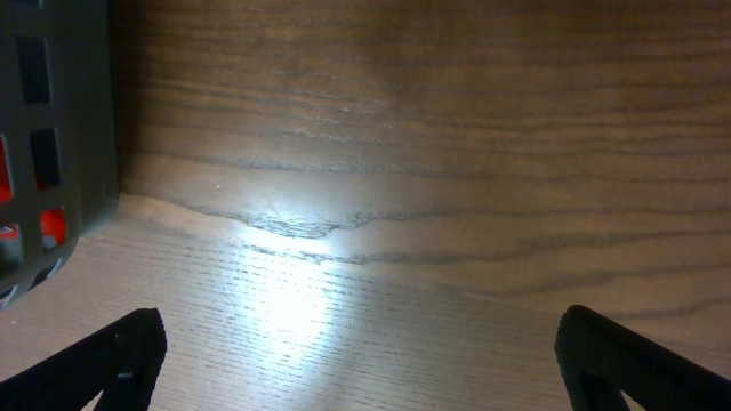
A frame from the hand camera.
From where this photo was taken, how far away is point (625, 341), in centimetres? I'd say 6.6 centimetres.
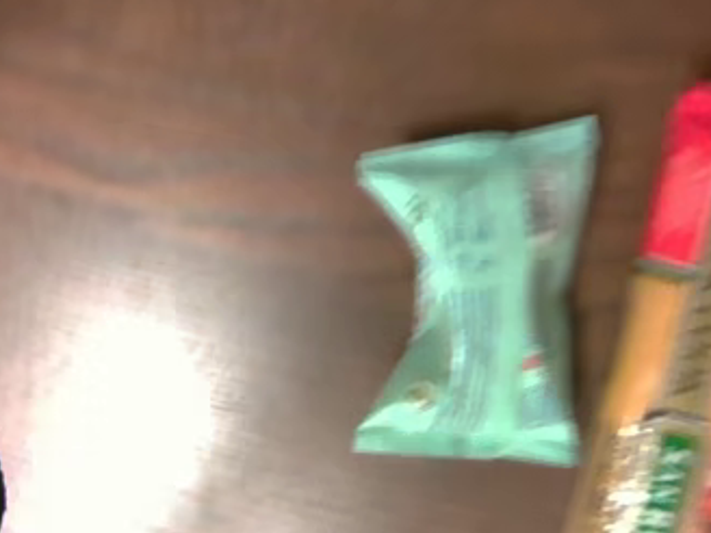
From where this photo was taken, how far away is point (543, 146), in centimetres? I'd say 25.4 centimetres.
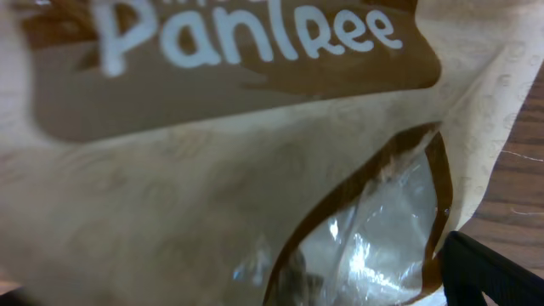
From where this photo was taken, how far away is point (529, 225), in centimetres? I'd say 10.6 centimetres.
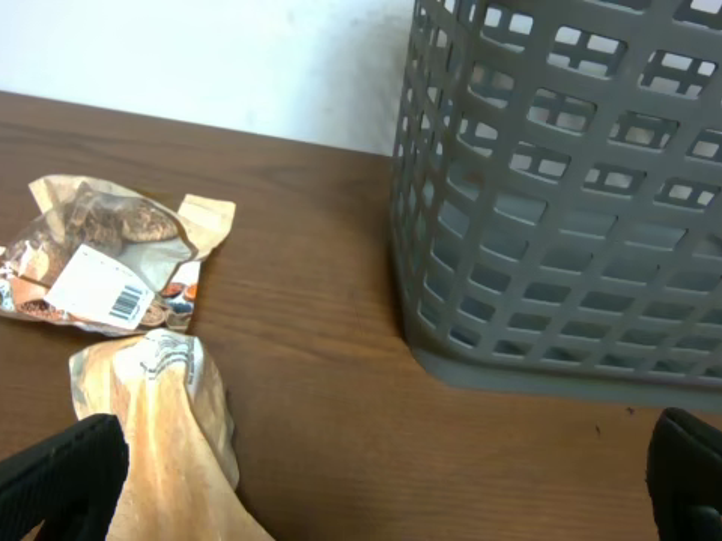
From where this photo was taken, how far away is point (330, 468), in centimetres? I'd say 25.8 centimetres.
